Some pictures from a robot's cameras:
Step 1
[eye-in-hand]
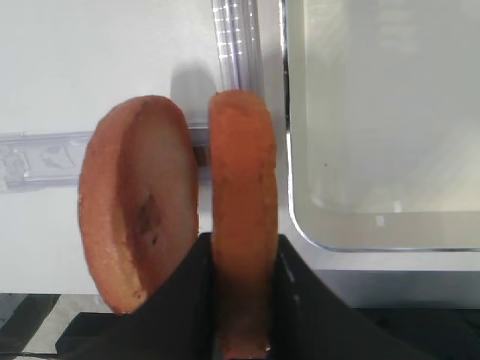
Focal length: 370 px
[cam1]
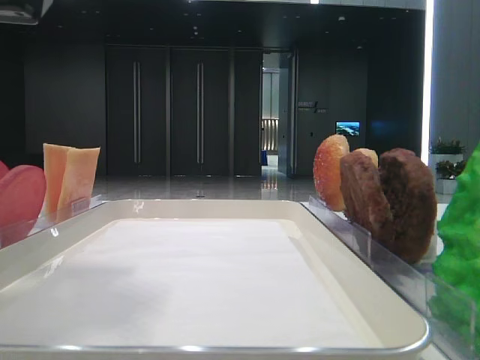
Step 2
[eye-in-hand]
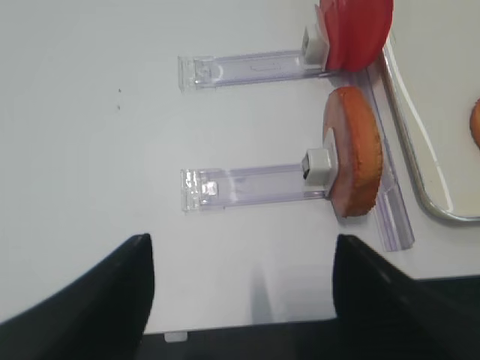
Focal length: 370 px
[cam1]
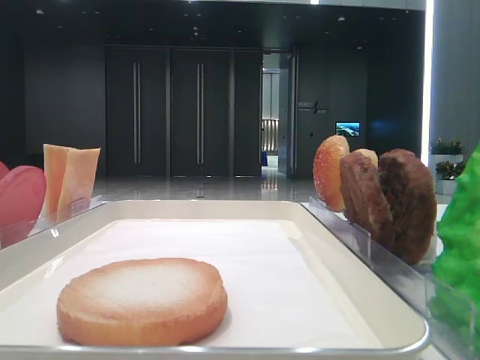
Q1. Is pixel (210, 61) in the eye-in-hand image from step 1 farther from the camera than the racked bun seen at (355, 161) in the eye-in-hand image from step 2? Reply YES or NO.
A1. NO.

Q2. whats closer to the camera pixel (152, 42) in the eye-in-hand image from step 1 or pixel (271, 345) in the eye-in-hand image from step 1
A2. Pixel (271, 345) in the eye-in-hand image from step 1.

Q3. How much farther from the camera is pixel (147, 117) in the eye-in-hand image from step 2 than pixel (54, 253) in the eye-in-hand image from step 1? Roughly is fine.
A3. 96 millimetres.

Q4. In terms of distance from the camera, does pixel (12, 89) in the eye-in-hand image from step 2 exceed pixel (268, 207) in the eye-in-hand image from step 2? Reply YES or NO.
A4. YES.

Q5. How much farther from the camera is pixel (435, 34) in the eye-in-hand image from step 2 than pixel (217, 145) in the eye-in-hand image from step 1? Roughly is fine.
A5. 294 millimetres.

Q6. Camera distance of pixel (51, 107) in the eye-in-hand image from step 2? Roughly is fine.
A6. 372 millimetres.

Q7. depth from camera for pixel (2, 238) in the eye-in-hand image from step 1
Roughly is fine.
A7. 266 millimetres.

